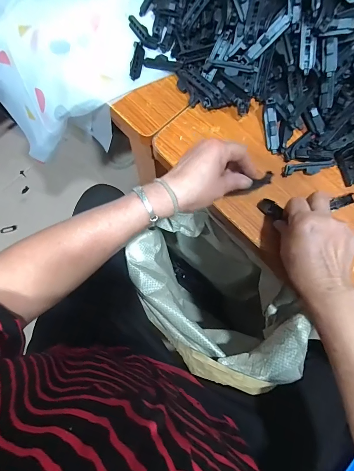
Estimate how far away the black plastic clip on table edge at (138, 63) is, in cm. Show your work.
Edges: (141, 43), (132, 80)
True size ~ 6.1 cm
Apparent size = sqrt((141 - 132)**2 + (80 - 43)**2) = 38 px
Focal length ~ 290 px
Distance = focal length * true size / apparent size = 290 * 6.1 / 38 = 46.6 cm
